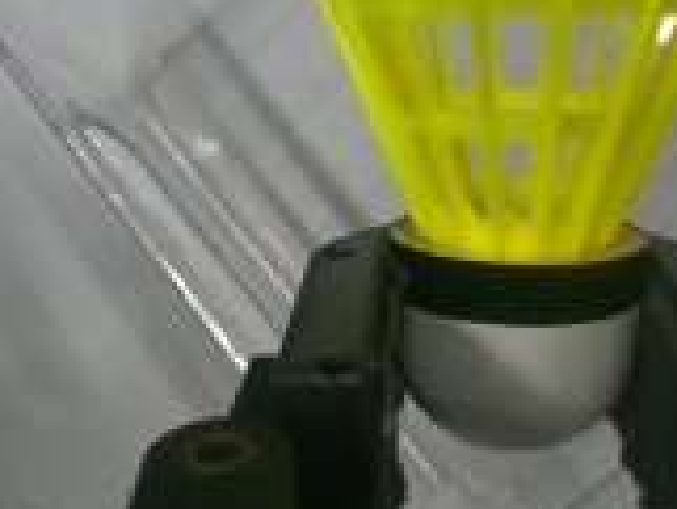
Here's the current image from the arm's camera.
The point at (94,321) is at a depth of 25 cm.
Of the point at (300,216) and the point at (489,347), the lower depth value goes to the point at (489,347).
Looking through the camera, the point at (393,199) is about 24 cm away.
